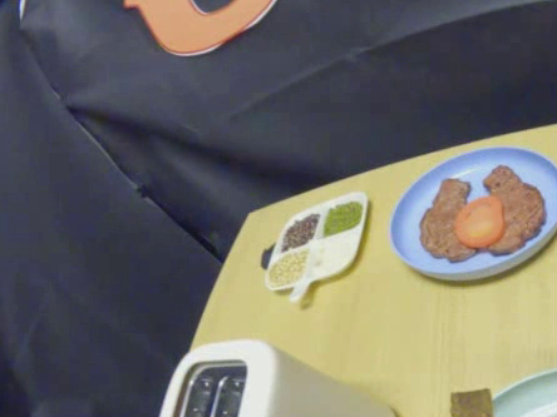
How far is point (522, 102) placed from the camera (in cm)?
56.8

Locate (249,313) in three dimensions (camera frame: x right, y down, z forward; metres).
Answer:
(-0.048, 0.161, 0.557)

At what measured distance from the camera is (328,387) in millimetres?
232

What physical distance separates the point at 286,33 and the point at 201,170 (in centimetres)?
37.0

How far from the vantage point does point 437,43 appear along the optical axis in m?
0.574

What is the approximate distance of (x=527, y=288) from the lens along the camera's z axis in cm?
30.6

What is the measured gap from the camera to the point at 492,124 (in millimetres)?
615

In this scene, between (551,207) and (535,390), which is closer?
(535,390)

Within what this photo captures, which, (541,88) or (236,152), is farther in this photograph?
(236,152)

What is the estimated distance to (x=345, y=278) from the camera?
0.483 m

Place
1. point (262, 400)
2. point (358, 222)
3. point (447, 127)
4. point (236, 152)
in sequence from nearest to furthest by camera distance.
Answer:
point (262, 400), point (358, 222), point (447, 127), point (236, 152)

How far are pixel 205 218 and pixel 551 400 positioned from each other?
0.858 metres

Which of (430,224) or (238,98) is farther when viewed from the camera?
(238,98)

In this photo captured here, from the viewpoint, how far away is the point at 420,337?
34.2 centimetres

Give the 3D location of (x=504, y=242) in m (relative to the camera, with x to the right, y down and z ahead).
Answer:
(0.218, 0.034, 0.346)

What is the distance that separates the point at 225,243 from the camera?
100.8cm

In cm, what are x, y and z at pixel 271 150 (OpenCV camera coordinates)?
(-2.1, -12.8, 80.2)

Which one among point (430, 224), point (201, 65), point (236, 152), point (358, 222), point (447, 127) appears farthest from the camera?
point (236, 152)

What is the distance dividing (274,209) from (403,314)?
1.405 feet

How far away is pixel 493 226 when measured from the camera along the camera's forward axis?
36.2cm

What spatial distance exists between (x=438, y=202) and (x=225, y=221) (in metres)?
0.594

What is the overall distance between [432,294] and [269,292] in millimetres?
256

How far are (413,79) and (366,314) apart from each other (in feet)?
1.489
